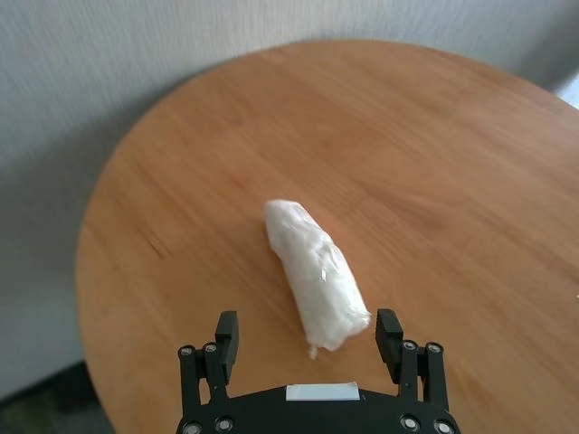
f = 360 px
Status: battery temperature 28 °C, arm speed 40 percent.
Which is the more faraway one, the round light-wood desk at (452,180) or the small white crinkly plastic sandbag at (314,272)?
the round light-wood desk
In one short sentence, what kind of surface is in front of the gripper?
It is a smooth wooden tabletop with a rounded edge.
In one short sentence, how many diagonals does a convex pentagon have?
A convex pentagon has five diagonals.
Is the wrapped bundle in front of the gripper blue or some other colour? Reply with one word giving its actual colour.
White
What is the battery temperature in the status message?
28 °C
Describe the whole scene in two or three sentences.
A white, crinkly wrapped bundle lies on a wooden table with a curved edge. Two black gripper fingers reach in from the bottom of the view, and a plain pale wall is behind the table.
